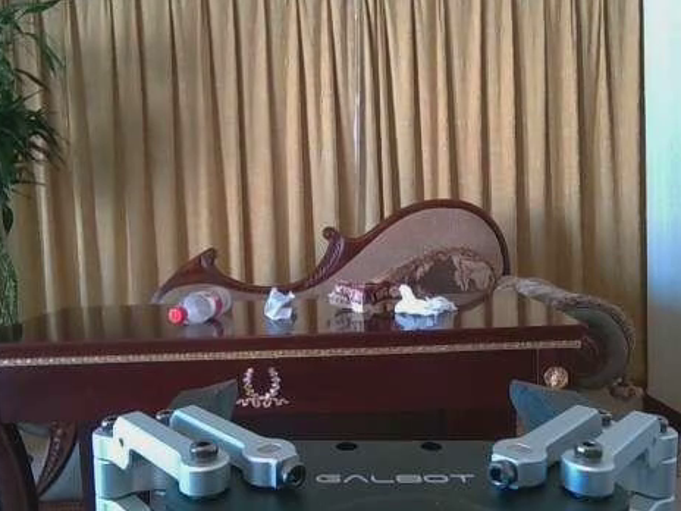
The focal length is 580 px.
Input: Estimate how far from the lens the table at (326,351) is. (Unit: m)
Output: 1.046 m
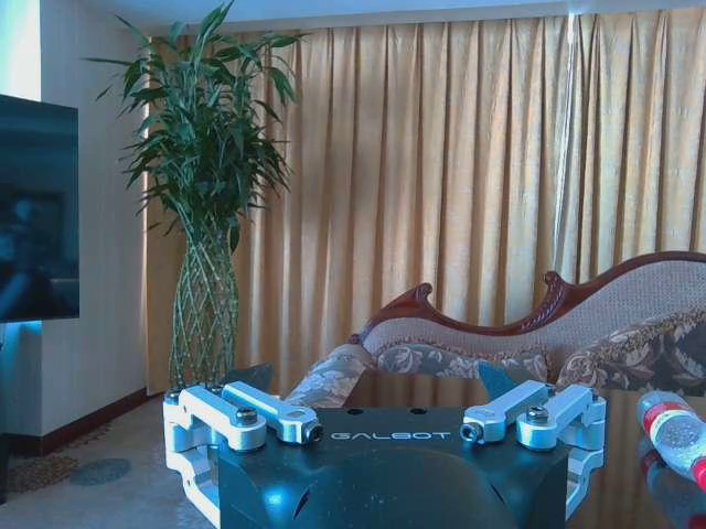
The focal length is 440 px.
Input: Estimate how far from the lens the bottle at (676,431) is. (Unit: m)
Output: 0.506 m
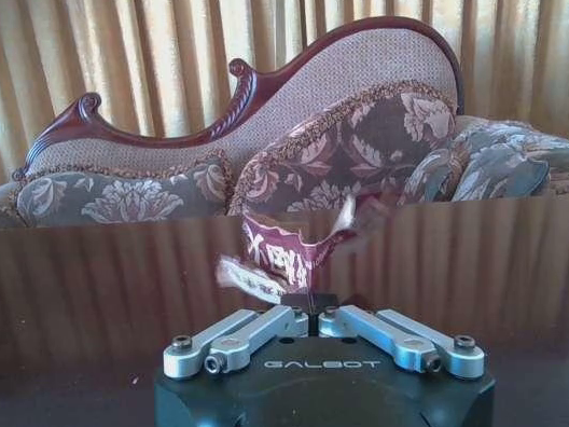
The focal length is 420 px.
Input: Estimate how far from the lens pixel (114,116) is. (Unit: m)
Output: 2.066 m
